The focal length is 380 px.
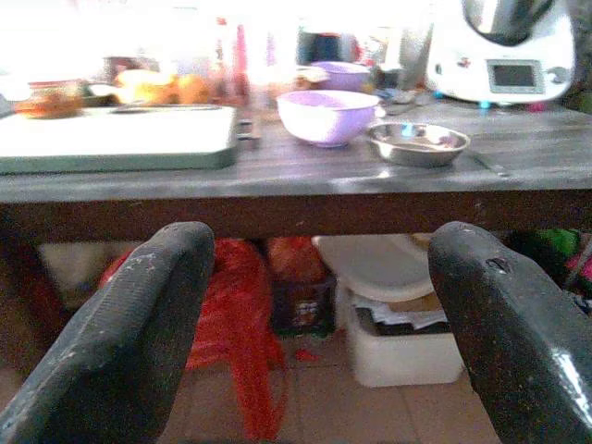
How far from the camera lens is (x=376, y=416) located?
0.942 meters

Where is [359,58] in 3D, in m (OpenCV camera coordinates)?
(0.162, -0.435, 1.002)

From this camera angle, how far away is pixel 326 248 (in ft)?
3.490

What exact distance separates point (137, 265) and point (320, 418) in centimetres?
99.6

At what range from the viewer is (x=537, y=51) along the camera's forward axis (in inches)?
32.77

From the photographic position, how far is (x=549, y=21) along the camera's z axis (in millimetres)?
852

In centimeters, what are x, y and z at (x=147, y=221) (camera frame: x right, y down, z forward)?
(-18.5, 0.1, 45.7)

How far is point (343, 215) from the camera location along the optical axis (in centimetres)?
49.0

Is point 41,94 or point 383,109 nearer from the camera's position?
point 41,94

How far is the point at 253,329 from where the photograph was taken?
0.687 meters

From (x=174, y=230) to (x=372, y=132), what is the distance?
0.488 meters

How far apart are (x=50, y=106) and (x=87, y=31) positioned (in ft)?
1.499

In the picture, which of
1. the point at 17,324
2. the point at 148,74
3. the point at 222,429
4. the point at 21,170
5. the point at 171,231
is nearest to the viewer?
the point at 171,231

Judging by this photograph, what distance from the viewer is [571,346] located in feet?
0.186

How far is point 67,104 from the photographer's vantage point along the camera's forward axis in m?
0.620

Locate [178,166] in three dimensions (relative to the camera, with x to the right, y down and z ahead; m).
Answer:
(-0.150, -0.067, 0.465)

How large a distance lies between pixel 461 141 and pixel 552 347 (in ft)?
1.647

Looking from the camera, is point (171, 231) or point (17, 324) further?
point (17, 324)

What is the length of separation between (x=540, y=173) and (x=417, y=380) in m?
0.728

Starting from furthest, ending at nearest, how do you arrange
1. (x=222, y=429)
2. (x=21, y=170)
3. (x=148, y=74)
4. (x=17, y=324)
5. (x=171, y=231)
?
(x=222, y=429) > (x=148, y=74) > (x=17, y=324) > (x=21, y=170) > (x=171, y=231)

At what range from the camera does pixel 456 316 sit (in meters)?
0.087

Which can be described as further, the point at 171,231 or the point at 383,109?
the point at 383,109

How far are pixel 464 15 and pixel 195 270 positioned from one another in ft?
3.279
